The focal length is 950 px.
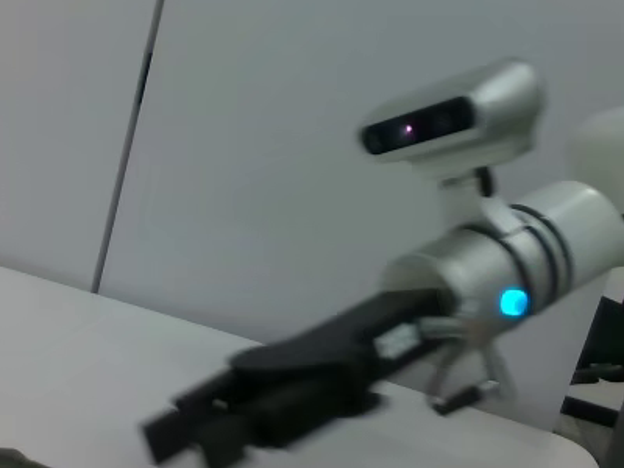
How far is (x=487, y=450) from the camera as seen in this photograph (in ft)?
2.273

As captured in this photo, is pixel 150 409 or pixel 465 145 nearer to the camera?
pixel 465 145

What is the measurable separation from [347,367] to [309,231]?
31.6cm

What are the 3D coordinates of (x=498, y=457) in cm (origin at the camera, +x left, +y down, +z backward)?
(-12.8, 15.5, -68.6)

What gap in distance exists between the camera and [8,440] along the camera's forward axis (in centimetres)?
52.0

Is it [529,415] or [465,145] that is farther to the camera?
[529,415]

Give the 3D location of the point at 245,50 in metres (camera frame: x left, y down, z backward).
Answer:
(0.050, -0.140, -0.719)

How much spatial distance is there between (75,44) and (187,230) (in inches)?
6.73

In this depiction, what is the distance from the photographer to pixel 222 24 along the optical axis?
0.715 m

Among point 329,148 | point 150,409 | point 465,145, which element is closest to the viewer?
point 465,145

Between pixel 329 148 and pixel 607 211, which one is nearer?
pixel 607 211

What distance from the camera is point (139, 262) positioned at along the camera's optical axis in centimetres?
76.6

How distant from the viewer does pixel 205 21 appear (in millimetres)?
715

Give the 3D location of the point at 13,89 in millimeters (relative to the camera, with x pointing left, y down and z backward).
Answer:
(236, -114, -735)

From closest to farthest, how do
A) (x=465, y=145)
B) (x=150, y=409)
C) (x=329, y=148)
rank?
1. (x=465, y=145)
2. (x=150, y=409)
3. (x=329, y=148)

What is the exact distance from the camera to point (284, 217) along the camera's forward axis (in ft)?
2.465

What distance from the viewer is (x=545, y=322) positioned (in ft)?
2.513

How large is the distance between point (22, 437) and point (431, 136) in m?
0.279

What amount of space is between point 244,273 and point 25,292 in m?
0.173

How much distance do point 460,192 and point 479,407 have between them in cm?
30.0

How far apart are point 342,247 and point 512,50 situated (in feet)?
0.640

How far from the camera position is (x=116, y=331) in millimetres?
705

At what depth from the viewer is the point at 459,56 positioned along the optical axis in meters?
0.715
